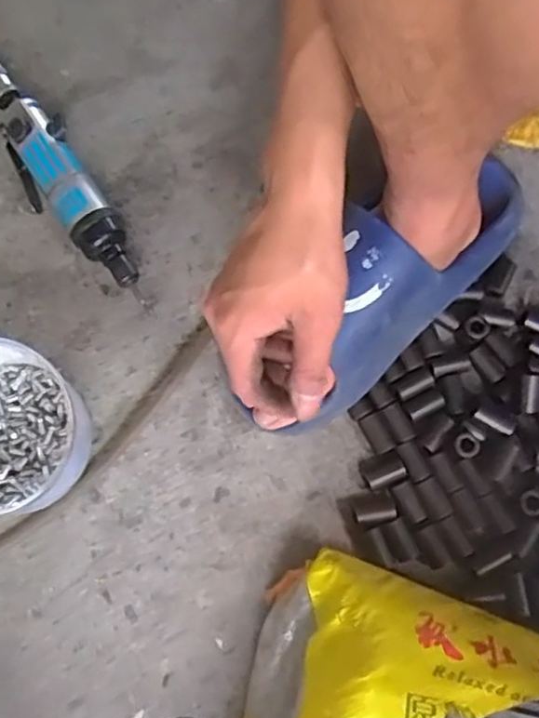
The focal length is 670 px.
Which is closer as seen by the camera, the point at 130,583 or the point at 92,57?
the point at 130,583

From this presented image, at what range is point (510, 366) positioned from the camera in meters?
0.54

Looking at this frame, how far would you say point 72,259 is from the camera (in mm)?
542

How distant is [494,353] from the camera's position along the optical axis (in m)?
0.54

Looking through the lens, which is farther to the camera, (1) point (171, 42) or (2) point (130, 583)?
(1) point (171, 42)

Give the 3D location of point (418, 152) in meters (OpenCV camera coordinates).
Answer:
(0.075, -0.107, 0.349)

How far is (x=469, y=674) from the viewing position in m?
0.40

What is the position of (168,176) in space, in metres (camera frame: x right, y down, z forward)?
(-0.087, -0.158, 0.568)

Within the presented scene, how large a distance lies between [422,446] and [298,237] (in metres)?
0.22

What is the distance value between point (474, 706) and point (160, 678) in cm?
21.2

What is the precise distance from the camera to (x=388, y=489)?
0.51 meters

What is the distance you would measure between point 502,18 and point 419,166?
162 mm

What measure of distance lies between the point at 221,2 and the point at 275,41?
0.07 metres

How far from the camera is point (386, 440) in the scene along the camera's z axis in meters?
0.51

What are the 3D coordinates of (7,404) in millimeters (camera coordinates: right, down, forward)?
(-199, 33, 495)

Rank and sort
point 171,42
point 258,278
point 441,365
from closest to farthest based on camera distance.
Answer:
point 258,278 → point 441,365 → point 171,42

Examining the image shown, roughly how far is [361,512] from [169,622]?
161mm

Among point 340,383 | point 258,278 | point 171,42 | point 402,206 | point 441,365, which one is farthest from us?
point 171,42

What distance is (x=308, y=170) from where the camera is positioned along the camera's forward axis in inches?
14.35

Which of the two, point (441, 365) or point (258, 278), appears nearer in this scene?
point (258, 278)

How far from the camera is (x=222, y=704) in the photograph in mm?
478

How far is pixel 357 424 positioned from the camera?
1.701 ft

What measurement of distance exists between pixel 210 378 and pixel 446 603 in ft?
0.75
